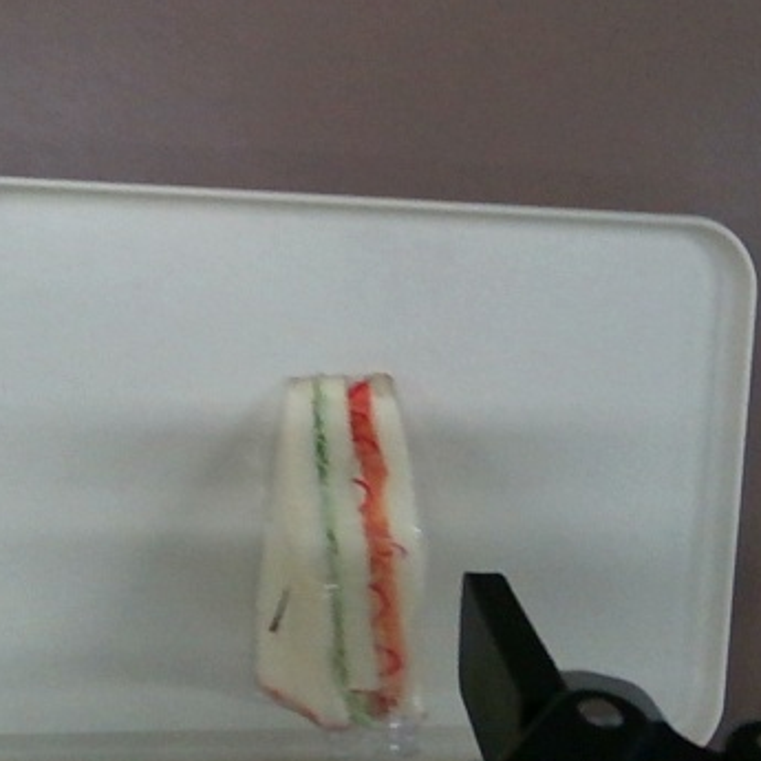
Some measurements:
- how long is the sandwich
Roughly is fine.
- 14 centimetres
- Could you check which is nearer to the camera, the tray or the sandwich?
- the sandwich
